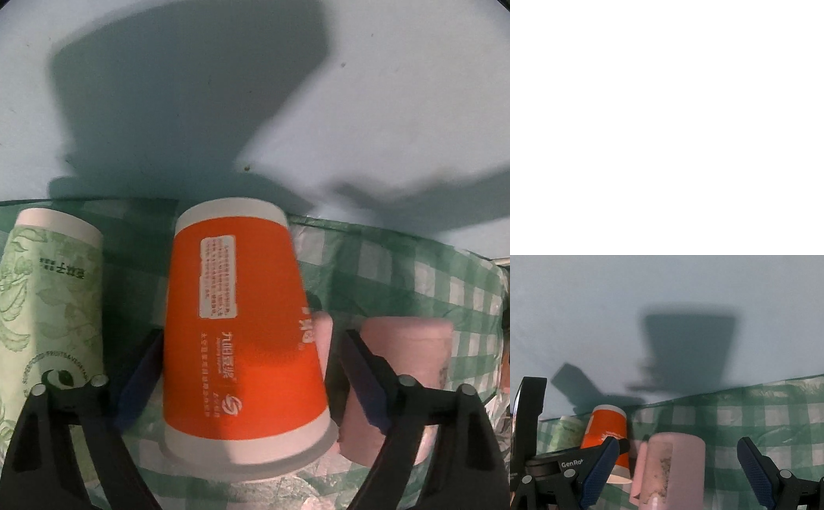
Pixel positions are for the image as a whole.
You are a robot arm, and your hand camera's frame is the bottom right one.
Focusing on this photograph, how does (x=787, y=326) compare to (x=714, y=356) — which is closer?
(x=787, y=326)

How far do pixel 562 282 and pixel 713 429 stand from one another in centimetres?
24.0

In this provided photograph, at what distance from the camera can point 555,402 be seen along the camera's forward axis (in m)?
0.29

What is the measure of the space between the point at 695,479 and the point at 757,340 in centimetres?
15.3

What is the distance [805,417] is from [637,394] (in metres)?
0.25

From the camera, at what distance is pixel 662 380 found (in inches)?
8.65

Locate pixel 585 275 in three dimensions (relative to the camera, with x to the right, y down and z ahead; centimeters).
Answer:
(-6.4, -8.4, 10.0)

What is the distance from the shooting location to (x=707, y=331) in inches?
5.81

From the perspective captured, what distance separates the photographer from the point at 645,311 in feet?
0.43

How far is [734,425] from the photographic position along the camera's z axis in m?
0.21

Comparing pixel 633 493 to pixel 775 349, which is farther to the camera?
pixel 633 493

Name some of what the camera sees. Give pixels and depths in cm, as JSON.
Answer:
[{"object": "pale blue wall", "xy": [685, 300], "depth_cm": 12.2}, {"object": "pink mug", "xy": [672, 474], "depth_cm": 14.0}, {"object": "cloth", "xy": [780, 425], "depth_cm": 17.8}]

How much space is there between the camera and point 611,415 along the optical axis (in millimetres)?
237

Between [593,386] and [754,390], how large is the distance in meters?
0.24

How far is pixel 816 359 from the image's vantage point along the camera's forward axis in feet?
0.51

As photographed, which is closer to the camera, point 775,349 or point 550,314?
point 550,314

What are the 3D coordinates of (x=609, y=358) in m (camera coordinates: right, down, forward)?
(-0.067, -0.029, 0.185)

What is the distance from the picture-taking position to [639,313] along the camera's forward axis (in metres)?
0.13
